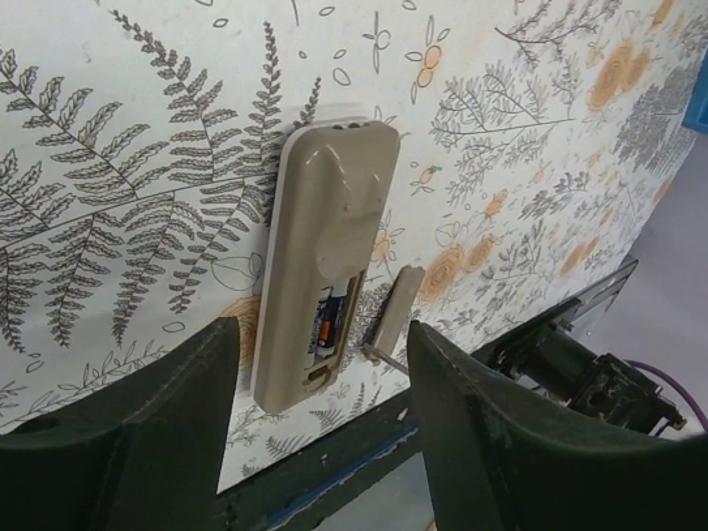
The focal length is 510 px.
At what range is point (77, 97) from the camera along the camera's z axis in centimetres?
11.8

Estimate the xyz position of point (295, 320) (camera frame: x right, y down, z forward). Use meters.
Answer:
(-0.023, 0.021, 0.197)

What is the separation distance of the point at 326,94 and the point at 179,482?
0.426 feet

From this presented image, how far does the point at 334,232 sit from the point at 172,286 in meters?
0.058

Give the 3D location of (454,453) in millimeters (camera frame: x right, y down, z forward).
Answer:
(18, 34, 94)

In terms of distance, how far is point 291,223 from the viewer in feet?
0.566

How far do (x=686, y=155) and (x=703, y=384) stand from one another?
33.2 cm

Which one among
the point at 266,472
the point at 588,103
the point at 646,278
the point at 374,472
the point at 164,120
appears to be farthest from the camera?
the point at 646,278

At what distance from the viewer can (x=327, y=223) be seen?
0.580 feet

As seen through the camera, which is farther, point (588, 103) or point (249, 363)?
point (588, 103)

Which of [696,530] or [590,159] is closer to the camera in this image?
[696,530]

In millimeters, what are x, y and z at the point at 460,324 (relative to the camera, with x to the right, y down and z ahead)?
(80, 44, 390)

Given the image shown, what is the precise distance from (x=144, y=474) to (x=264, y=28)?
121 mm

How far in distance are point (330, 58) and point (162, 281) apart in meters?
0.091

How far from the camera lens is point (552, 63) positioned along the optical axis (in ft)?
0.893

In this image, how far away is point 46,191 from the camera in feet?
0.406

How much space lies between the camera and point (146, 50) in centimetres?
12.4

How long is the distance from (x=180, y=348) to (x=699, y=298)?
794mm

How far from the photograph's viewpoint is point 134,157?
136 millimetres

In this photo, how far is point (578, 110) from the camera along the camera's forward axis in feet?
1.080

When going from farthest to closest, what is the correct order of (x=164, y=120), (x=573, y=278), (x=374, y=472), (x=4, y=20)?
(x=573, y=278) → (x=374, y=472) → (x=164, y=120) → (x=4, y=20)

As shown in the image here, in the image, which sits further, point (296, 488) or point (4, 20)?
point (296, 488)

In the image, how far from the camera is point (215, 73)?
140 millimetres
